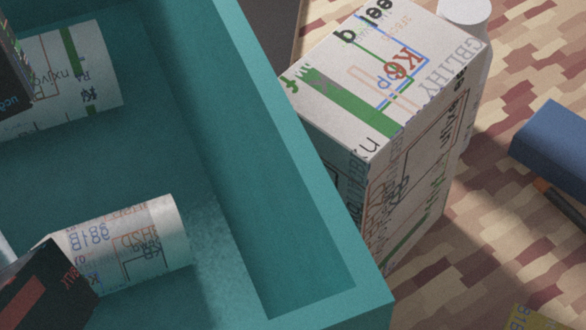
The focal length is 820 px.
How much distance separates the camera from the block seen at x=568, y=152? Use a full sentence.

The block seen at x=568, y=152 lies at roughly 20.6 inches from the camera.

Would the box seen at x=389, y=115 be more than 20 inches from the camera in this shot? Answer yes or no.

No

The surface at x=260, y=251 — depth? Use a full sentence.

Seen from the camera, the surface at x=260, y=251 lies at a depth of 16.6 inches.

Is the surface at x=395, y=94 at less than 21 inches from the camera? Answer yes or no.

Yes

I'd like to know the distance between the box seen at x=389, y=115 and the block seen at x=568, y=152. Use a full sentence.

The vector from the box seen at x=389, y=115 to the block seen at x=568, y=152 has a length of 7.9 inches.

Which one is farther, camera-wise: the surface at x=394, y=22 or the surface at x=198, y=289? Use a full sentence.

Comparing the surface at x=394, y=22 with the surface at x=198, y=289, the object at greater depth is the surface at x=198, y=289.

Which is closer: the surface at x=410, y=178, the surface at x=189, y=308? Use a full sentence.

For the surface at x=410, y=178 versus the surface at x=189, y=308, closer to the camera is the surface at x=410, y=178.

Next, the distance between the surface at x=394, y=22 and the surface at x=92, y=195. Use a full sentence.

The vector from the surface at x=394, y=22 to the surface at x=92, y=195 has a length of 9.4 inches.

